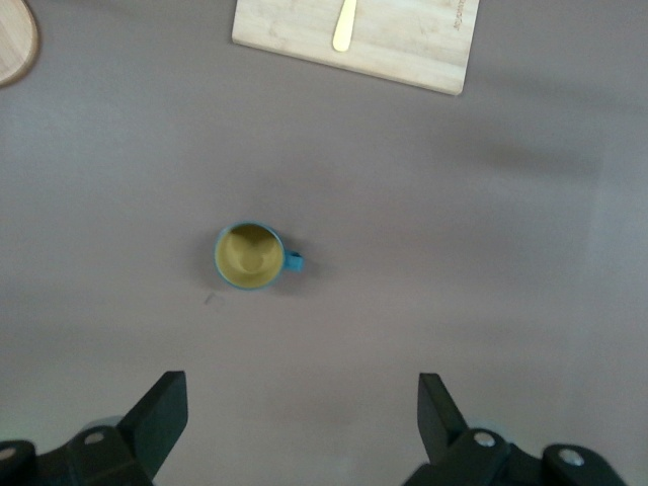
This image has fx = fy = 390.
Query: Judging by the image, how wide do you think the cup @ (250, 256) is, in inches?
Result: 3.7 inches.
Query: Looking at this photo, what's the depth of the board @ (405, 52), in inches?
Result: 21.6 inches.
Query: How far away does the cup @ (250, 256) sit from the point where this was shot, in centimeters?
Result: 55.2 centimeters.
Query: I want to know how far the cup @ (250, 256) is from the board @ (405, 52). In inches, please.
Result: 14.2 inches.
